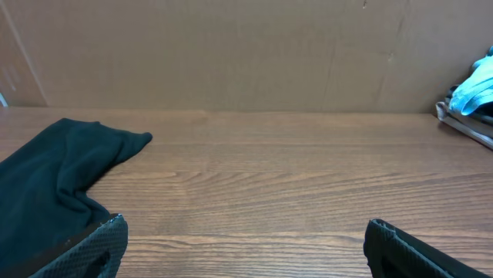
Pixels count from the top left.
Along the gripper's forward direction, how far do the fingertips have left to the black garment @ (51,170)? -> 222 millimetres
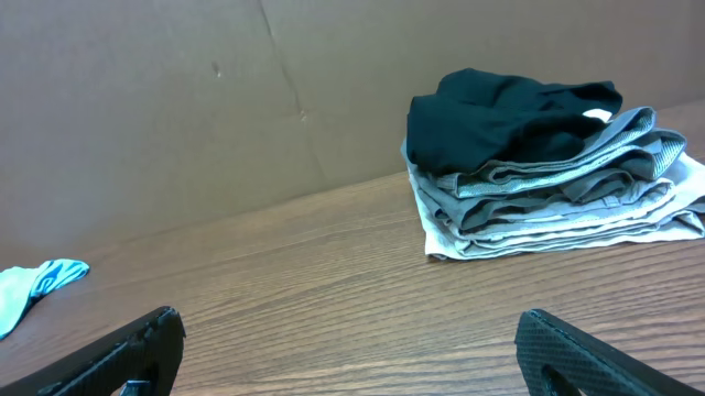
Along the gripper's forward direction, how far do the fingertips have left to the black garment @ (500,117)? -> 284 millimetres
